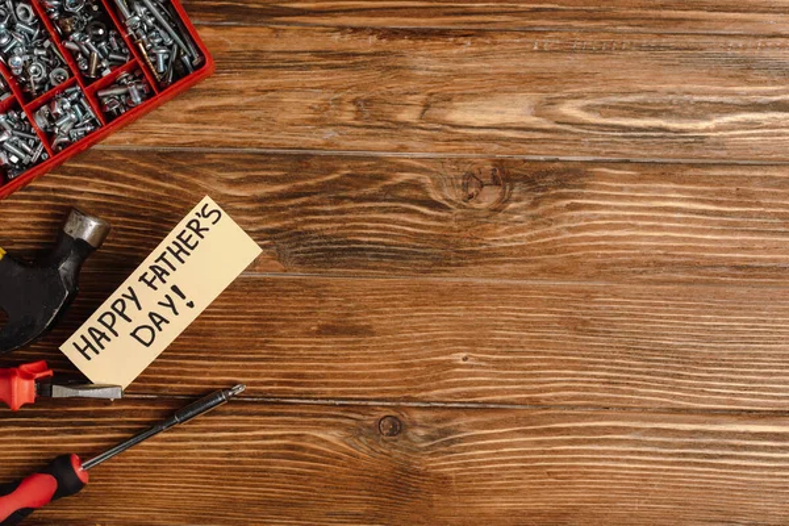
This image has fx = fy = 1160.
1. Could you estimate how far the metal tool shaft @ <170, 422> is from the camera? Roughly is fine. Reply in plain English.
Roughly 71 centimeters.
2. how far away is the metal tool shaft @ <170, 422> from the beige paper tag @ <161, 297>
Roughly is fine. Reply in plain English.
Just about 8 centimeters.
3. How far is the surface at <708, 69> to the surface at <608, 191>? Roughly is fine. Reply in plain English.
Around 10 centimeters.
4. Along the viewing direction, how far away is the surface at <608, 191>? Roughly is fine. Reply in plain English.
Roughly 72 centimeters.
